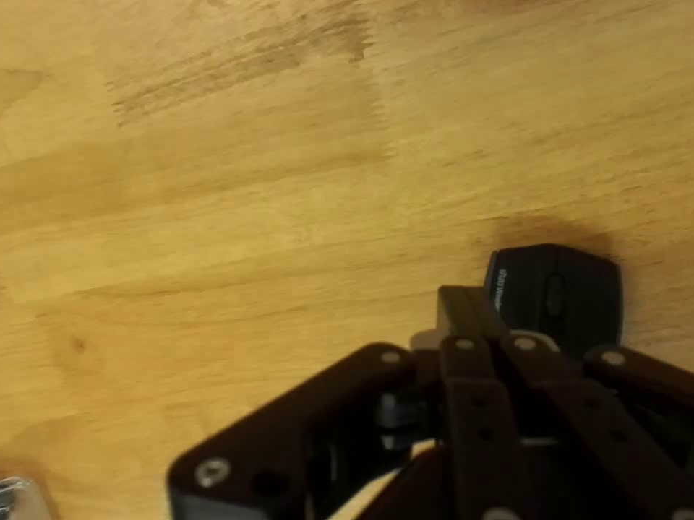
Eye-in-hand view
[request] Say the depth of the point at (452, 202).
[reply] ~24.1 centimeters
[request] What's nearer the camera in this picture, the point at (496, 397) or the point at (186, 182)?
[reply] The point at (496, 397)
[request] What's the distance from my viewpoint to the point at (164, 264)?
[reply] ~29.0 centimeters
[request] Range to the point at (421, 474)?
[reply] ~8.8 centimeters
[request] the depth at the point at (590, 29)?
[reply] ~20.8 centimeters
